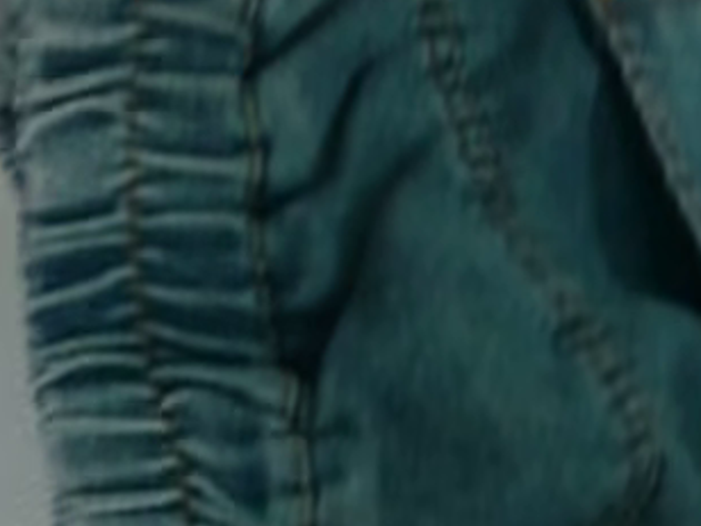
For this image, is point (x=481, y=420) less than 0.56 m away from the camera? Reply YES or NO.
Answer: YES
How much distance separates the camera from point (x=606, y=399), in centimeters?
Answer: roughly 24.1 cm
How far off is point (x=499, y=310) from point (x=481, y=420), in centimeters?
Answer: roughly 2.2 cm
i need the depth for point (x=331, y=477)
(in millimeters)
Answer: roughly 219 mm
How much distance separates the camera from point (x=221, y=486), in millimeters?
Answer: roughly 215 mm
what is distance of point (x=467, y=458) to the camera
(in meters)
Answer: roughly 0.225 m
